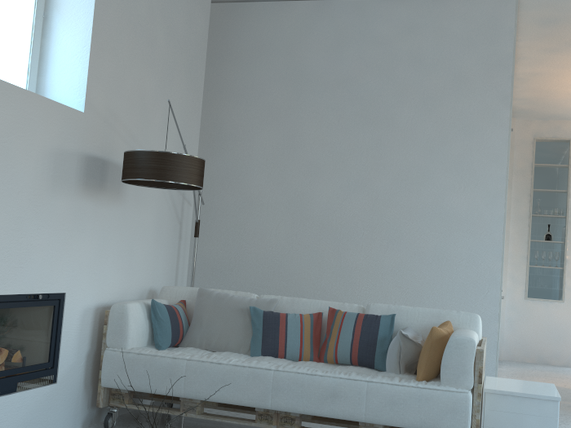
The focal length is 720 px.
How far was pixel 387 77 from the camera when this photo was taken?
5637 mm

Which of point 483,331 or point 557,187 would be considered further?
point 557,187

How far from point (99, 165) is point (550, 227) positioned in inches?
274

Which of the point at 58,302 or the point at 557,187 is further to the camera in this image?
the point at 557,187

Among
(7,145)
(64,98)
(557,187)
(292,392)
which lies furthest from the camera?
(557,187)

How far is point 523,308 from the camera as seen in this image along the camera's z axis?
9.53m

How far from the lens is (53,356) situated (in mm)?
3999

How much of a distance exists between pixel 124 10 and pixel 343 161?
206 cm

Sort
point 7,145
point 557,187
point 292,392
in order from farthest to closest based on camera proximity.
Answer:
point 557,187, point 292,392, point 7,145

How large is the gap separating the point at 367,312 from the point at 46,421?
1.96 m

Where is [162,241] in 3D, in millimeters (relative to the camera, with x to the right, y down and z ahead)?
(-874, 197, 5165)

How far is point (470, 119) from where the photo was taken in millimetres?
5427

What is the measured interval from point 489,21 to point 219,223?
2.64m

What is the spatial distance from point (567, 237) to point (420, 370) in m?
6.28

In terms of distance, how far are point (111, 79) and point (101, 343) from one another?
63.4 inches

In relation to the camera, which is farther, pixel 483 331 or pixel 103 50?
pixel 483 331

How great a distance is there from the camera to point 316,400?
152 inches

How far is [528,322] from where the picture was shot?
949 cm

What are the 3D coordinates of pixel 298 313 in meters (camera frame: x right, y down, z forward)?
(0.08, 0.64, 4.62)

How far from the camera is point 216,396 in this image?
402 centimetres

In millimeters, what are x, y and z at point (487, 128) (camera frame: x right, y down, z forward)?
(1510, -641, 5385)

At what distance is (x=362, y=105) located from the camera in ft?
18.6

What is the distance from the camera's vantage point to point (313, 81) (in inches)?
229
